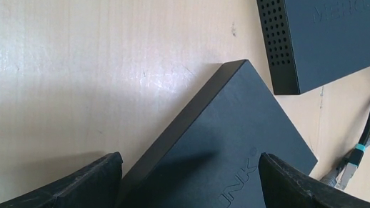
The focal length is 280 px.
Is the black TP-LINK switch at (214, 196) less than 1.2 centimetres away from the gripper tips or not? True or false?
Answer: false
